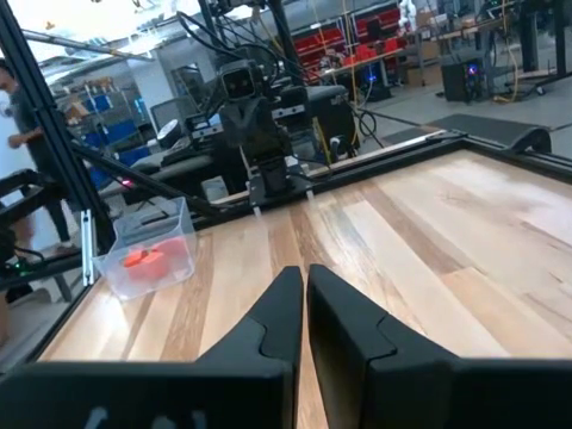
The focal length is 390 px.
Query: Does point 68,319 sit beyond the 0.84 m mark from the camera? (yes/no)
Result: No.
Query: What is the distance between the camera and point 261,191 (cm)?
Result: Around 78.6 cm.
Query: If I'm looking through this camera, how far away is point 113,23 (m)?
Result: Around 4.315 m.
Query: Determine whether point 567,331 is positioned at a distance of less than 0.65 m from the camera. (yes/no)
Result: Yes.
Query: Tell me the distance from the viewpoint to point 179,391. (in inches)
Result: Around 1.4 in.
